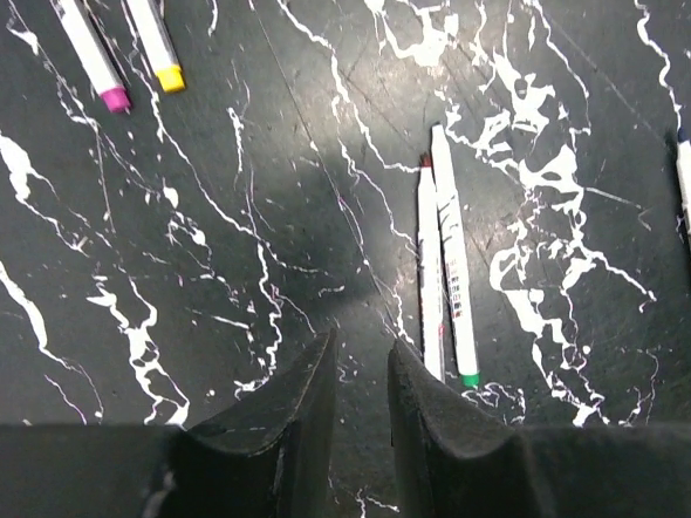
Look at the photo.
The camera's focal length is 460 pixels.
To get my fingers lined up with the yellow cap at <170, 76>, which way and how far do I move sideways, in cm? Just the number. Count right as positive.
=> -8.1
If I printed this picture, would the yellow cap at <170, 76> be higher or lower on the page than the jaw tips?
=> higher
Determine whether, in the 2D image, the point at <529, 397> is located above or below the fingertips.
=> below
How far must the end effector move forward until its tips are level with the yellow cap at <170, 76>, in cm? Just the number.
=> 10.6
